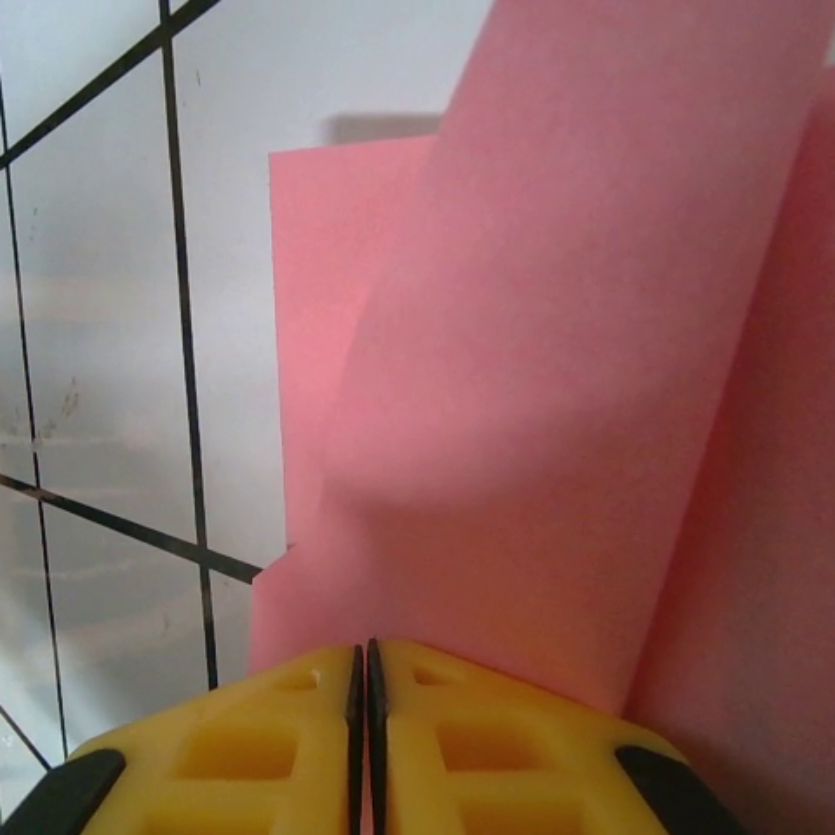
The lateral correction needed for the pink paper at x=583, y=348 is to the right.
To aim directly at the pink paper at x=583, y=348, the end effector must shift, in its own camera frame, up.
